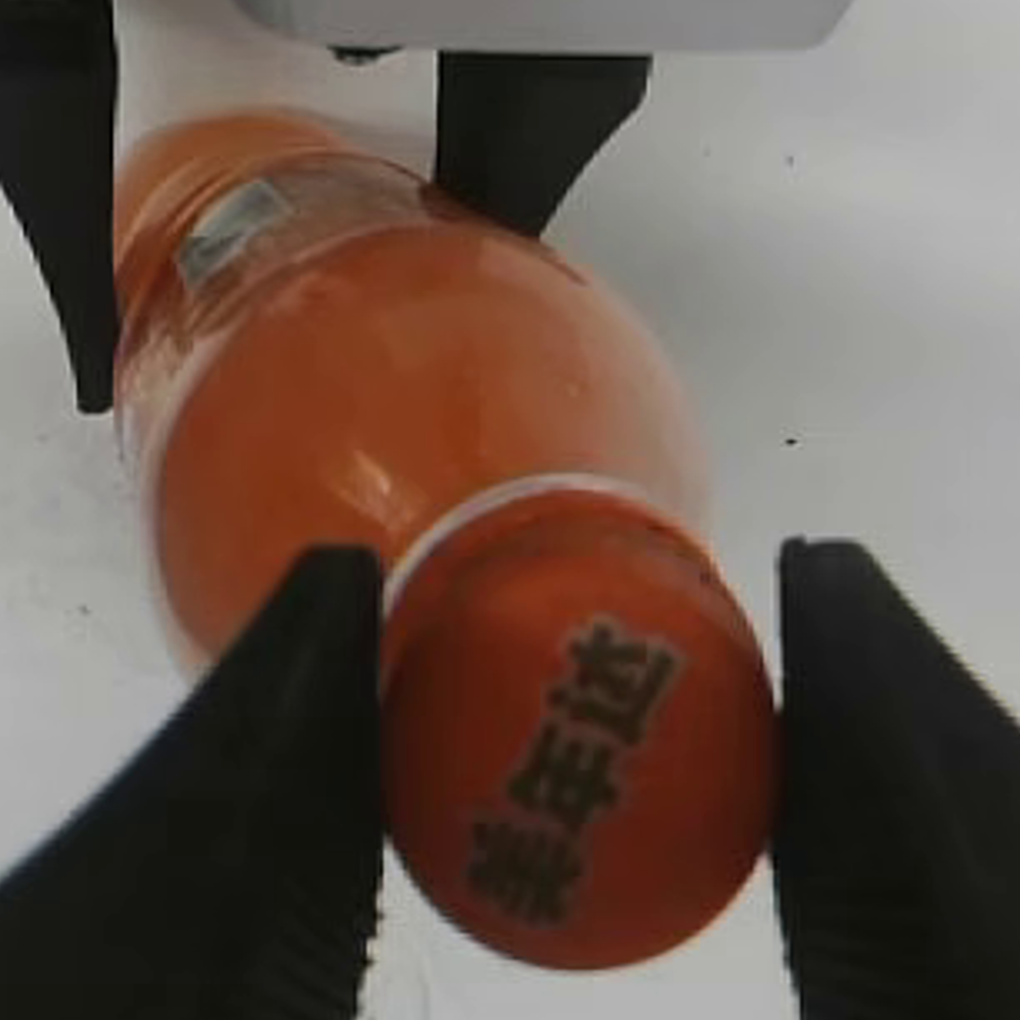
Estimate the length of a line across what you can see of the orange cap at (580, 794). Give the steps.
Real size ≈ 3.3 cm
Edges: (580, 495), (580, 968)
Size in pixels = 968 − 495 = 473 px
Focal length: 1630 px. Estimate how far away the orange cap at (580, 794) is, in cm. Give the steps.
Distance = focal length × real size / size in pixels = 1630 × 3.3 / 473 = 11.4 cm
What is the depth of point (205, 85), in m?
0.33
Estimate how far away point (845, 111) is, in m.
0.38
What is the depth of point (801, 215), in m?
0.38
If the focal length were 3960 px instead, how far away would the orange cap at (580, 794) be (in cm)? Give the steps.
Distance = focal length × real size / size in pixels = 3960 × 3.3 / 473 = 27.6 cm
